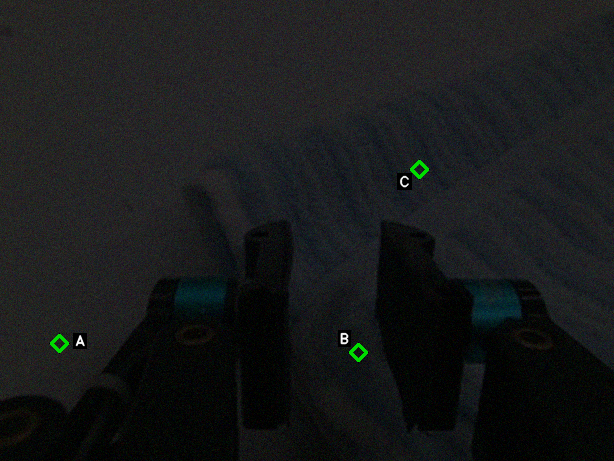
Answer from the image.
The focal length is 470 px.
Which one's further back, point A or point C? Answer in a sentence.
I think point C.

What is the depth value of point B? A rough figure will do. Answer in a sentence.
Point B sits about 0.09 meters away.

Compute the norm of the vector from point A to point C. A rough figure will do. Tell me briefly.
Just about 0.12 meters.

